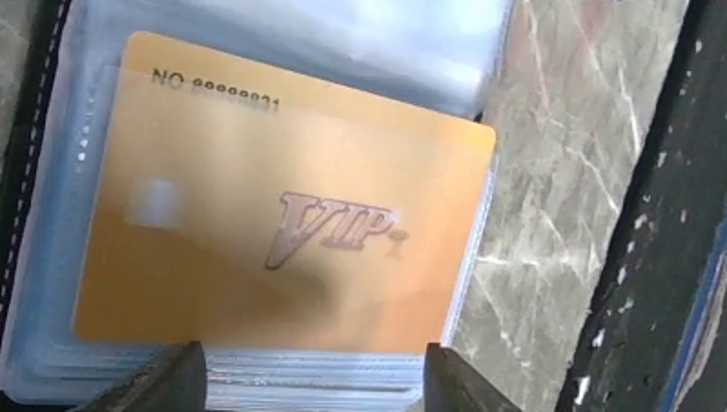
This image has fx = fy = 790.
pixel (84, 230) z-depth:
5 inches
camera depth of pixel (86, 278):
5 inches
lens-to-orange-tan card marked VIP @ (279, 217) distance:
6 inches
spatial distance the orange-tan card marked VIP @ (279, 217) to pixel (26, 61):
2 inches
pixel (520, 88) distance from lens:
9 inches
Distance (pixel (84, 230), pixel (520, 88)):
5 inches
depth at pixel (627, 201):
11 inches
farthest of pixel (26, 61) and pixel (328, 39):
Pixel (328, 39)
